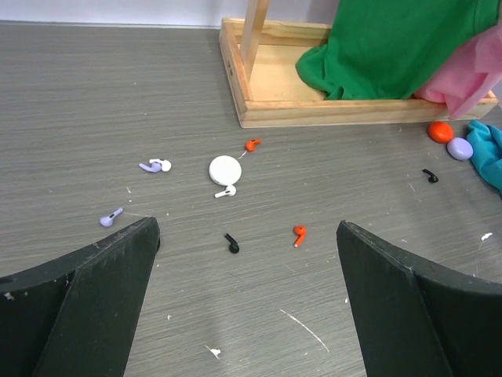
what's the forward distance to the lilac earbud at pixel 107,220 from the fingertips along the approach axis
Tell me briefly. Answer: Approx. 5.6 inches.
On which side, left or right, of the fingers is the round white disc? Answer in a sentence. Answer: For the round white disc, it's left.
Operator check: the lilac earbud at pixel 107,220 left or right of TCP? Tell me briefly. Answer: Left, as far as I can tell.
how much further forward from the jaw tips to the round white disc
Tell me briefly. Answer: Something like 9.3 inches.
